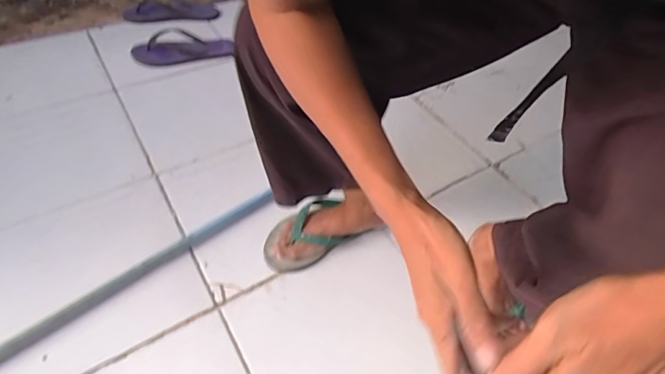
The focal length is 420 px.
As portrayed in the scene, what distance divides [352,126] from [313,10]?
4.04 inches

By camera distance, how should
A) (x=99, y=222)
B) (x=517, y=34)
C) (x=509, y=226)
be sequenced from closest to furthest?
(x=517, y=34) < (x=509, y=226) < (x=99, y=222)

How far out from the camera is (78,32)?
1.179m

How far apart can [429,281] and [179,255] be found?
54.4 centimetres

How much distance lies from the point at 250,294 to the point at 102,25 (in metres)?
1.038

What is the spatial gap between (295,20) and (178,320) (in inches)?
20.64

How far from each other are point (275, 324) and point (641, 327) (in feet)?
1.767

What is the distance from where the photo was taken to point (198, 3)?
133.1cm

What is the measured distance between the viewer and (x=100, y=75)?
1.141 m

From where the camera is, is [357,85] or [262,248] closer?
[357,85]

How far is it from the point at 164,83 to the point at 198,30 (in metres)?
0.249

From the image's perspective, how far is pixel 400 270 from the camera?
0.734m

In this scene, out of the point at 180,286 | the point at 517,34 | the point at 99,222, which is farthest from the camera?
the point at 99,222

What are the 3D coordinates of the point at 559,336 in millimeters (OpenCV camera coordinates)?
(126, 82, 235)

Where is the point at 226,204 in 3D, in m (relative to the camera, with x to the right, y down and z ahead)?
(-0.214, 0.035, 0.855)

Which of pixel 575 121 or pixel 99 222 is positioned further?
pixel 99 222

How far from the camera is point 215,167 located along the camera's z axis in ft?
2.893

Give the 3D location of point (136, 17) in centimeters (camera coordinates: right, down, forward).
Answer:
(-59.6, -51.9, 125.0)

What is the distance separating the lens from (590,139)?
419 mm

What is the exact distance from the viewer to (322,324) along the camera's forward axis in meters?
0.688

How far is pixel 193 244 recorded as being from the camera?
29.05 inches

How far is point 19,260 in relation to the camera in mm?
733

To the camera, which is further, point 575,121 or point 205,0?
point 205,0
